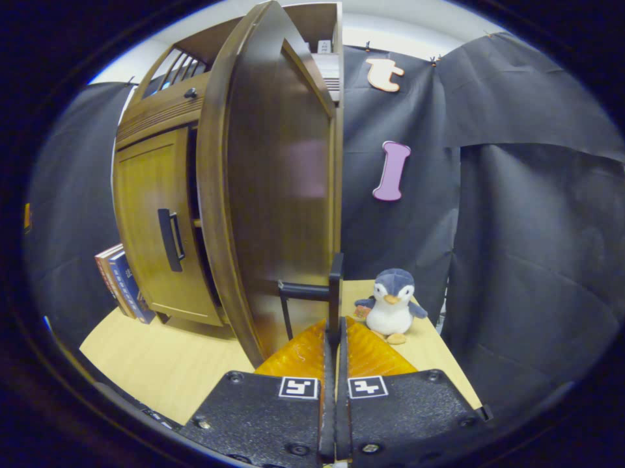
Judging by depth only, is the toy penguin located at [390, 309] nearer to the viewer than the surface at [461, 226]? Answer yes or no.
Yes.
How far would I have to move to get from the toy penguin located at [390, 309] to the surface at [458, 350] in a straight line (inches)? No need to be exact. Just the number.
25
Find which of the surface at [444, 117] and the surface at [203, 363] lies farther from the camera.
surface at [444, 117]
